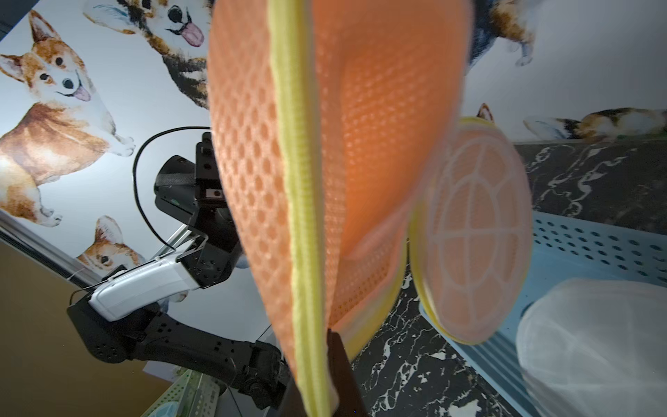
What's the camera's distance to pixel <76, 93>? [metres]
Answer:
about 0.56 m
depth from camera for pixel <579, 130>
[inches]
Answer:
about 19 in
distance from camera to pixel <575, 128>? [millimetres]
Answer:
about 477 mm
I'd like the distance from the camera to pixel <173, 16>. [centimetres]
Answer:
about 57 cm
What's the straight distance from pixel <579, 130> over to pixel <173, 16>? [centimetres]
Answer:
about 94 cm
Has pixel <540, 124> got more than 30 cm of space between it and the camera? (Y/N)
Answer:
Y
